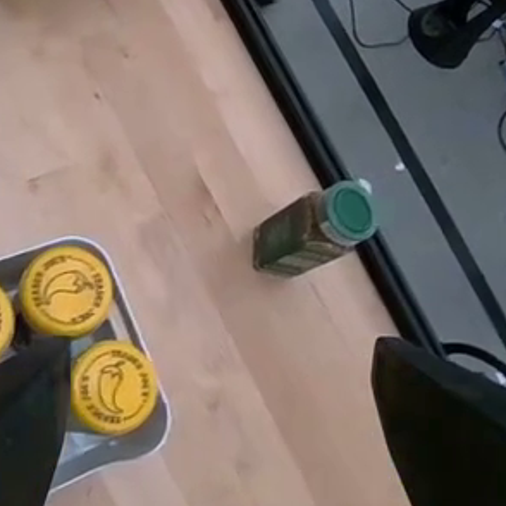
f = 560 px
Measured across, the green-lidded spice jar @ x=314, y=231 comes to 5.3 centimetres.
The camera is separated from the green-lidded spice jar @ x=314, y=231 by 40.0 centimetres.
